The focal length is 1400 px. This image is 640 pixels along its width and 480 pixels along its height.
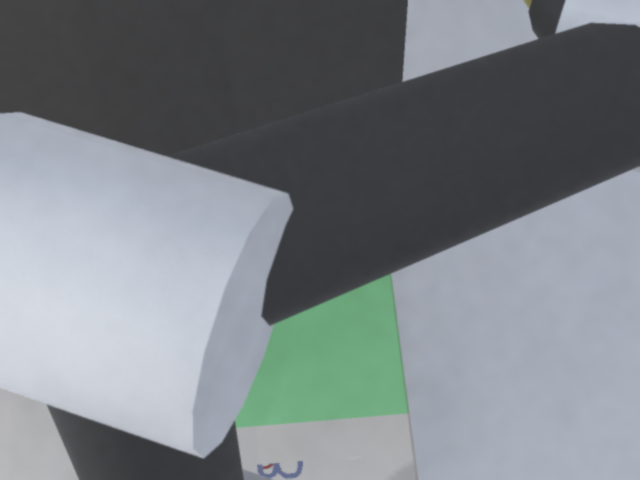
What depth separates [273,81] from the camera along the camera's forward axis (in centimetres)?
96.6

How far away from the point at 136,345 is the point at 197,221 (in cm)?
4.6

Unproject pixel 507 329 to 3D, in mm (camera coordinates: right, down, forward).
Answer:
(242, 115, 1807)

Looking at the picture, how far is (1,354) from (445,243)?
202mm

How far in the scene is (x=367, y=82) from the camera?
0.98 meters

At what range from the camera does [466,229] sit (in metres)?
0.59

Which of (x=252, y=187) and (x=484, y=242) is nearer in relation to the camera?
(x=252, y=187)

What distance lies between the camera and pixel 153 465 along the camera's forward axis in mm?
570

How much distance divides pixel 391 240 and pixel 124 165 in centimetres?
12.2

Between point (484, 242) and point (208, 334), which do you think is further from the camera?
point (484, 242)

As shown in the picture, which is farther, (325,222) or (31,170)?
(325,222)

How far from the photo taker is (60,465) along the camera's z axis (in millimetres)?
994

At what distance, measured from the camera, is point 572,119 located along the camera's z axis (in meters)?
0.62

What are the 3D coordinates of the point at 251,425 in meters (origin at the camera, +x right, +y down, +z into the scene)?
(-0.049, 0.134, 1.009)

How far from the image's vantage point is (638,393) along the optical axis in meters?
1.76

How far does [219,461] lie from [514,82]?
210 millimetres

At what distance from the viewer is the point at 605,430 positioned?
1735 mm

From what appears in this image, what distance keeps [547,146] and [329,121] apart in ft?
0.36

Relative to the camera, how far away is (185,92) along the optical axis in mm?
968

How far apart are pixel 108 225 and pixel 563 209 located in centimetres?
148.5

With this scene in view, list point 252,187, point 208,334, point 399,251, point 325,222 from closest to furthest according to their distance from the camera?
point 208,334 < point 252,187 < point 325,222 < point 399,251

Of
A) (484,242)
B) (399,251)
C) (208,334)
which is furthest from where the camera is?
(484,242)

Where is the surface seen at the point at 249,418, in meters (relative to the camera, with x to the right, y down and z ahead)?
(-0.051, 0.129, 1.011)
